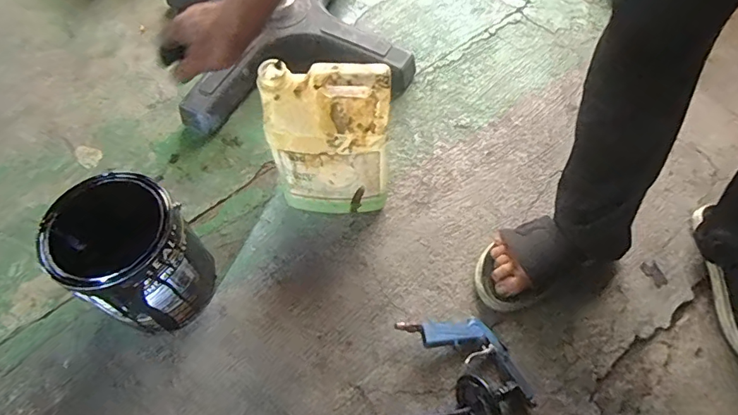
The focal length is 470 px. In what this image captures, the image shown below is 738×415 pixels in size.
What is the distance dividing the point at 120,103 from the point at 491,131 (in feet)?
2.42

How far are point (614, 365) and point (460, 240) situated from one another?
296 millimetres

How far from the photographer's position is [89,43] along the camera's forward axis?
3.301 feet

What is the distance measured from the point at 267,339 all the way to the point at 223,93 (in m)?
0.46

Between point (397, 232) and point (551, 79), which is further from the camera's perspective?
point (551, 79)

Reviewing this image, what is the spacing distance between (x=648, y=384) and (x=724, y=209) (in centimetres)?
28.7

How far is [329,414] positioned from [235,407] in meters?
0.13

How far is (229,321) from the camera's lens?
721 millimetres

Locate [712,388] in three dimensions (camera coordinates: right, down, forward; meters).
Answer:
(0.511, 0.269, 0.695)

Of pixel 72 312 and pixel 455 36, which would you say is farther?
pixel 455 36

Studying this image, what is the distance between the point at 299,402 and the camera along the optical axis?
666 mm

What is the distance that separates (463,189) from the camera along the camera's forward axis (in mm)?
849

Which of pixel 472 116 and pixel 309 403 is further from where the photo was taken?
pixel 472 116

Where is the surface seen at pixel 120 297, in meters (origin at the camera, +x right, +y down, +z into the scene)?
(-0.309, 0.112, 0.583)

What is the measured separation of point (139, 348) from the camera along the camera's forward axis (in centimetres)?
70.2

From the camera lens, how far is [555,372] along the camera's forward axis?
69.4 cm

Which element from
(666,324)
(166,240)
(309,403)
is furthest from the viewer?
(666,324)

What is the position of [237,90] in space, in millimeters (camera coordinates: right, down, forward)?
(-253, -226, 903)

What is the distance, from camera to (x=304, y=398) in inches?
26.32

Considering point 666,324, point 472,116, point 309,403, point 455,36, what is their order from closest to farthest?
point 309,403 < point 666,324 < point 472,116 < point 455,36

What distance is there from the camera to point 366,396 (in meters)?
0.68

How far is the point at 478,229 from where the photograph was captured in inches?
31.65

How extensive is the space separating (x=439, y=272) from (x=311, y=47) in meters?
0.51
